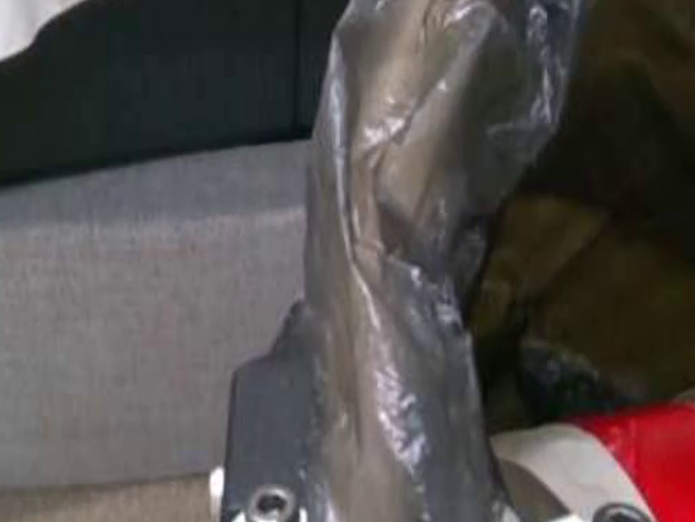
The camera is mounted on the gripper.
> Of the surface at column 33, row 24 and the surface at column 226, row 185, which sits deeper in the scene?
surface at column 226, row 185
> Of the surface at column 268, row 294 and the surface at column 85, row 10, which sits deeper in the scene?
surface at column 268, row 294
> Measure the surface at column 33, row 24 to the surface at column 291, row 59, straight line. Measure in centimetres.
15
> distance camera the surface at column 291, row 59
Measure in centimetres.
40
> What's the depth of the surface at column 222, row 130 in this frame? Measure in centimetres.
41
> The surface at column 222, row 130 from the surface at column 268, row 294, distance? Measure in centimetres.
8
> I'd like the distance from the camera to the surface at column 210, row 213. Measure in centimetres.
40
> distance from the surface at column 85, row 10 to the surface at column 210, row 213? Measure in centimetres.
11
